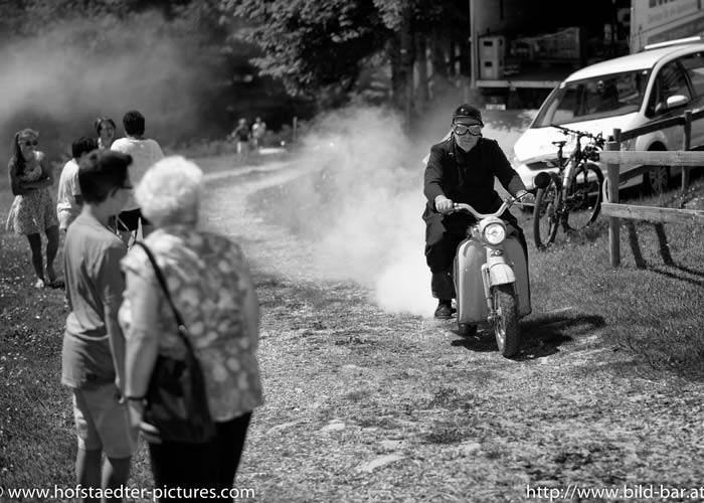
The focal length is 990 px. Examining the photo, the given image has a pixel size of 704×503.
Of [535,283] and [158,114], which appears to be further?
[158,114]

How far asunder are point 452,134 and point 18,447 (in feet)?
13.4

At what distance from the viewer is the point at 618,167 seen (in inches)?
398

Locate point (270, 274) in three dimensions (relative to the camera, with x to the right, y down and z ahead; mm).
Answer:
(-1006, 278, 12180)

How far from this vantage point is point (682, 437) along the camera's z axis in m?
5.32

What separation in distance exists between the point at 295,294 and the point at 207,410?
7.09m

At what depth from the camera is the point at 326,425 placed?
6039mm

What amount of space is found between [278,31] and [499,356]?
1666 cm

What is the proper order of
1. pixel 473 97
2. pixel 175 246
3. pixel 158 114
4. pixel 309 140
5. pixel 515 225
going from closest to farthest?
pixel 175 246 < pixel 515 225 < pixel 473 97 < pixel 309 140 < pixel 158 114

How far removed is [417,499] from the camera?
15.8 ft

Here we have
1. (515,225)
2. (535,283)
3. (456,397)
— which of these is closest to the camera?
(456,397)

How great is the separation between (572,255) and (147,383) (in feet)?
25.2

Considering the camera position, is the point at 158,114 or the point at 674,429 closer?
the point at 674,429

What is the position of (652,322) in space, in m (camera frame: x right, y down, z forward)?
(2.30, 0.54, 7.60)

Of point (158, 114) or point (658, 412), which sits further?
point (158, 114)

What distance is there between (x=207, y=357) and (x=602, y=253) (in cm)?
750

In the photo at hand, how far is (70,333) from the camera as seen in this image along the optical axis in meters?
4.34

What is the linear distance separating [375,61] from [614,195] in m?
18.2

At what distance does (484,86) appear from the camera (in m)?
19.0

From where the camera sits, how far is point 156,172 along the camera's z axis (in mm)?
3672

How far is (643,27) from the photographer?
15930mm

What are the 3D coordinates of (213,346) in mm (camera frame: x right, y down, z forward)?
(-509, 350, 3650)

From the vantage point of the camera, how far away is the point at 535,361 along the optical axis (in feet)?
23.4
